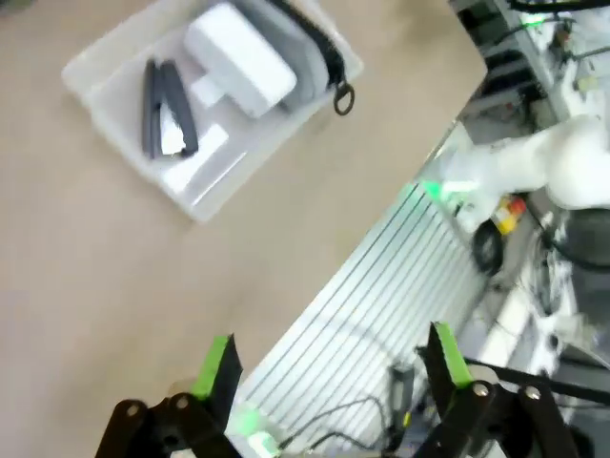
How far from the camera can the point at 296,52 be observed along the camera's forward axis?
1.153 feet

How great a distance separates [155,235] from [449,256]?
0.69 m

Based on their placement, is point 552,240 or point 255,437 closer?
point 255,437

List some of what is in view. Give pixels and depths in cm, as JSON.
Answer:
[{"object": "basket", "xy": [80, 77], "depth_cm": 27.3}]

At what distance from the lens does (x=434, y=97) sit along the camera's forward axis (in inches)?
23.10

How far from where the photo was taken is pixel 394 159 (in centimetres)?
53.3

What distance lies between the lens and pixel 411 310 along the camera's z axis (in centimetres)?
75.2

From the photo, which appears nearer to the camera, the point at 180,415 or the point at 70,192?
the point at 180,415

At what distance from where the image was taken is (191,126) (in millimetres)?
356

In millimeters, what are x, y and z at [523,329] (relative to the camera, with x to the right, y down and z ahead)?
(619, 270, 821)

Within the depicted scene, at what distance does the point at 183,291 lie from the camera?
38.0 centimetres

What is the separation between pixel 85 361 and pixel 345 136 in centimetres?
45.2

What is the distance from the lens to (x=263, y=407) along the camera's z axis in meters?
0.57

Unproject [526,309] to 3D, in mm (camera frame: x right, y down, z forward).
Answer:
(633, 215, 834)

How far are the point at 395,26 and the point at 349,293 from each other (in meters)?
0.52

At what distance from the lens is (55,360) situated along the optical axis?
0.30 metres

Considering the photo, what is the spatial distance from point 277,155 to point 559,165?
0.50 m

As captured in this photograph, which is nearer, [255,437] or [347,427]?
[255,437]
